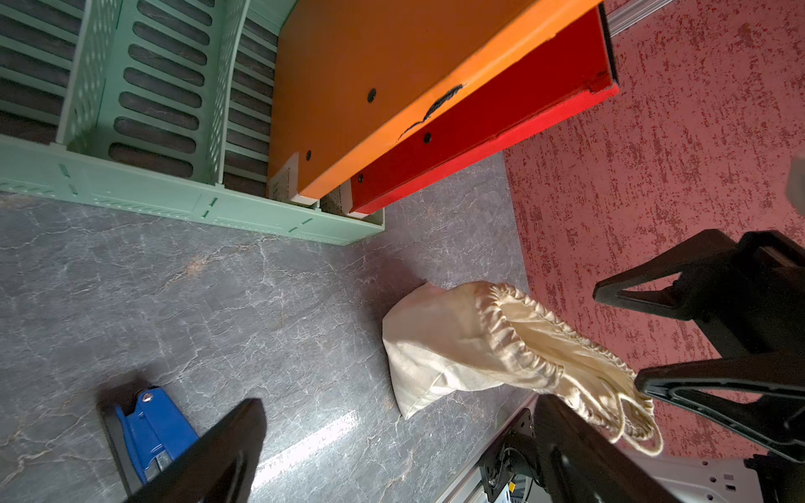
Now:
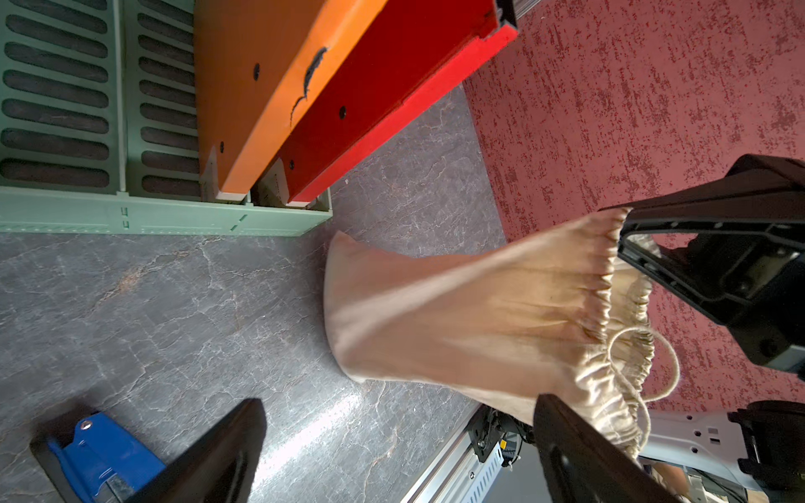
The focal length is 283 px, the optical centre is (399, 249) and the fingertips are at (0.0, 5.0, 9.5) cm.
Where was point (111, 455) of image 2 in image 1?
[163, 431]
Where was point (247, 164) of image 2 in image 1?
[335, 173]
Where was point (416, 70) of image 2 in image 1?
[518, 110]
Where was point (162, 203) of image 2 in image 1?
[249, 198]
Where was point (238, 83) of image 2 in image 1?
[342, 102]
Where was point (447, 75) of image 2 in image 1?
[547, 119]
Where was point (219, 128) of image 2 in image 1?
[305, 138]
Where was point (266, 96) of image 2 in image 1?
[384, 117]
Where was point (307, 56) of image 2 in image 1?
[442, 89]
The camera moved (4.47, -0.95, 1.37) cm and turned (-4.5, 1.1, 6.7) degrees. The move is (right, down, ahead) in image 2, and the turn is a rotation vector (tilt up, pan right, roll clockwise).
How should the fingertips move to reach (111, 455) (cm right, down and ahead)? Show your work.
Same point in image 1: (163, 431)
Lens distortion: small
With the camera's turn undone = (163, 431) rotated by (4.5, -1.1, -6.7) degrees = (187, 429)
Parallax in x = 187 − 111 = 76 px
Pixels from centre = 187 − 399 = -212 px
Depth = (focal length × move right − pixels from centre × move ahead) ÷ parallax = (283 × 4.47 − (-212) × 1.37) ÷ 76 = (1265.01 − (-290.44)) ÷ 76 = 1555.45 ÷ 76 = 20.5 cm
Right of the camera ≈ -20.9 cm
Down from the camera ≈ 13.9 cm
From the fingertips = (right, down, depth) − fingertips = (-20.9, 13.9, 20.5) − (0.0, 5.0, 9.5) = (-20.9, 8.9, 11.0) cm
Between the fingers? no
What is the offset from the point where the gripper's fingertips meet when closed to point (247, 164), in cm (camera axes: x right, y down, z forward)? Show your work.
Same point in image 1: (335, 173)
Lens distortion: small
With the camera's turn undone = (335, 173) rotated by (4.5, -1.1, -6.7) degrees = (318, 157)
Parallax in x = 318 − 247 = 71 px
Pixels from centre = 318 − 399 = -81 px
Depth = (focal length × move right − pixels from centre × move ahead) ÷ parallax = (283 × 4.47 − (-81) × 1.37) ÷ 71 = (1265.01 − (-110.97)) ÷ 71 = 1375.98 ÷ 71 = 19.4 cm
Right of the camera ≈ -10.4 cm
Down from the camera ≈ -5.5 cm
From the fingertips = (right, down, depth) − fingertips = (-10.4, -5.5, 19.4) − (0.0, 5.0, 9.5) = (-10.4, -10.5, 9.9) cm
Between the fingers? no
